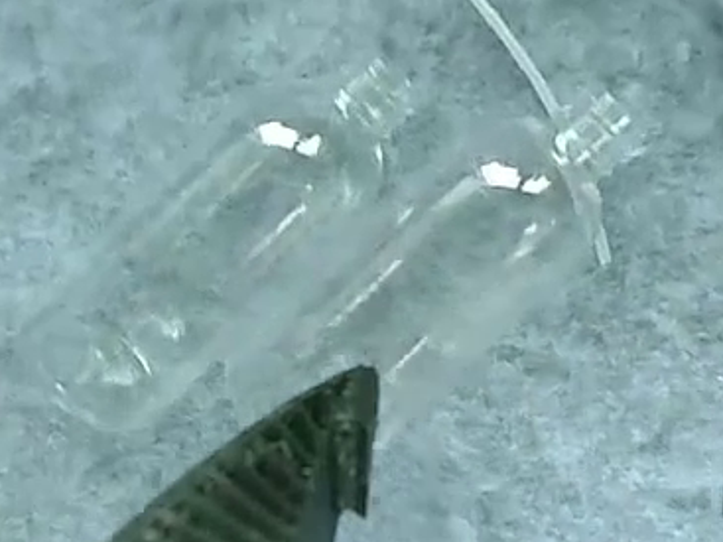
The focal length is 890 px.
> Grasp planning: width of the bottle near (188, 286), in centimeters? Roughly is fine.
4 centimeters
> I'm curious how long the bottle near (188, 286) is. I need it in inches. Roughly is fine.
5 inches
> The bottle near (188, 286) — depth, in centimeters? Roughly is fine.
24 centimeters
